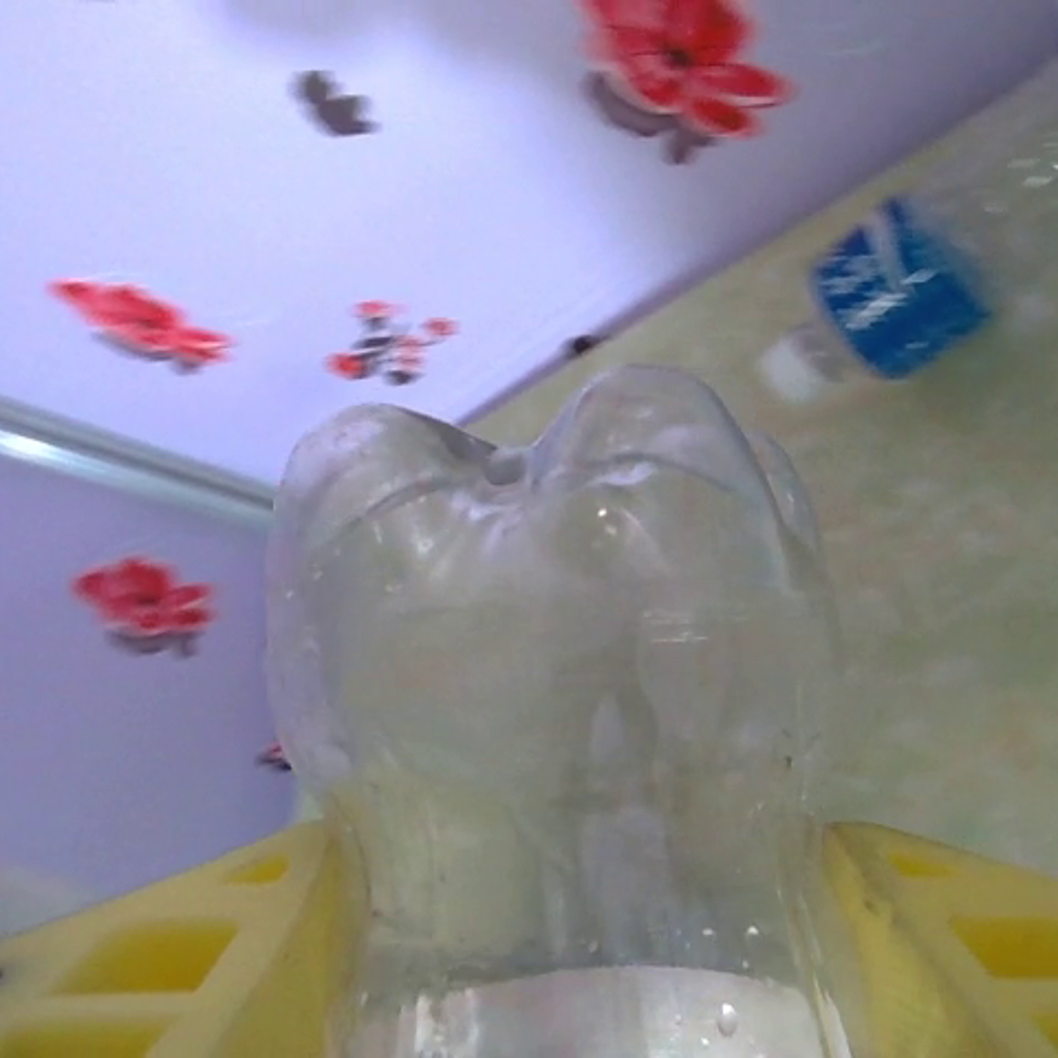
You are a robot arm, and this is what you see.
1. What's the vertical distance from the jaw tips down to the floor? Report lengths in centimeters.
25.3 cm
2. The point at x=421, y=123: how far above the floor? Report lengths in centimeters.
17.8 cm
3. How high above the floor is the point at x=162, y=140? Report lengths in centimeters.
27.7 cm
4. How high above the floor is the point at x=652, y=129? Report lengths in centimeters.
8.8 cm
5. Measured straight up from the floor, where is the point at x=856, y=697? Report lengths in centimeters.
0.0 cm
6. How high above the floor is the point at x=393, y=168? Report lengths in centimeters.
17.3 cm
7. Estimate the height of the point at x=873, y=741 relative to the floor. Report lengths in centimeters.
0.0 cm
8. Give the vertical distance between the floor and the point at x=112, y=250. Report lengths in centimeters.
27.3 cm
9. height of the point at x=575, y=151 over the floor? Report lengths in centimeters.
10.8 cm
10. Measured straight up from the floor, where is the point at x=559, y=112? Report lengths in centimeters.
13.0 cm
